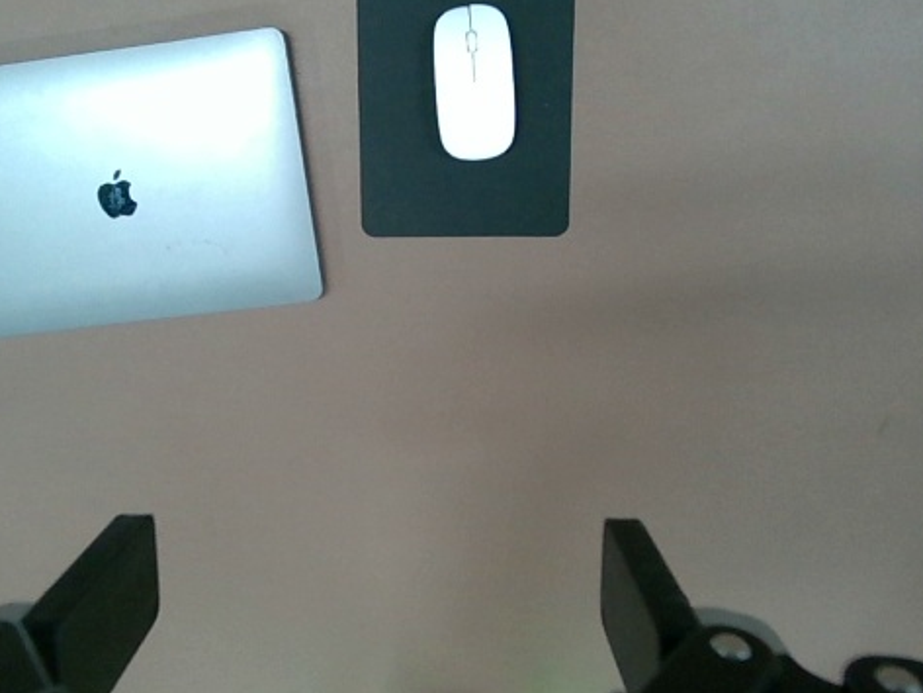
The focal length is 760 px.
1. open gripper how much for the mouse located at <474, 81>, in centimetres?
5.8 centimetres
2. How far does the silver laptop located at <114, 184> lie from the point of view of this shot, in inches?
23.4 inches
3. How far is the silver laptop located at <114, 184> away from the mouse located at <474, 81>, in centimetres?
29.2 centimetres
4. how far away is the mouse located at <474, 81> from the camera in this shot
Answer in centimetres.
56.1 centimetres
